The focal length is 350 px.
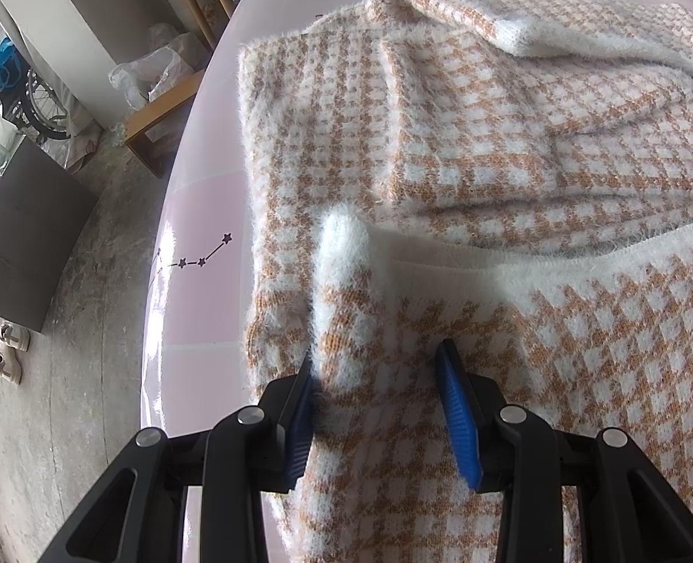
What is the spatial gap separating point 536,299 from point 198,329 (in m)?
0.152

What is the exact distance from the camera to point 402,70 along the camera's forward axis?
0.143 meters

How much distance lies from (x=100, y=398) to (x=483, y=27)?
1.073 meters

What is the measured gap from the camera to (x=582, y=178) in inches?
4.29

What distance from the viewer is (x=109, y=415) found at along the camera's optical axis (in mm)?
726

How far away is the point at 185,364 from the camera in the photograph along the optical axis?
161 millimetres

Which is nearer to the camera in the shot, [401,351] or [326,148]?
[401,351]

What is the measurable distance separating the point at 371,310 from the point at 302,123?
11.3 centimetres

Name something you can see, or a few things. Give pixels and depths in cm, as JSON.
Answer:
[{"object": "fuzzy checked sweater", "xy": [493, 142], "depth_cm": 12.1}, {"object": "bed", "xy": [197, 222], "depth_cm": 18.7}]

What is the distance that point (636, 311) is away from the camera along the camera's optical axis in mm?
94

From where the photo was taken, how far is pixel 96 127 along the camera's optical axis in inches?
45.91

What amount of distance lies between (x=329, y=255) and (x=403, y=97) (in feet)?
0.290

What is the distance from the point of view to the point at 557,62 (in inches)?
5.26

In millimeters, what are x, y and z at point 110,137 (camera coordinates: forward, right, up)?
(1171, -1048, 599)

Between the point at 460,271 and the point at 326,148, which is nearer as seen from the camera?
the point at 460,271

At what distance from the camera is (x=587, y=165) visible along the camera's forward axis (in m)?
0.108

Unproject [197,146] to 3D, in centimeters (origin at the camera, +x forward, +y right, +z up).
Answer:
(21.3, -10.4, 9.1)

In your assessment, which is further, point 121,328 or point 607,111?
point 121,328
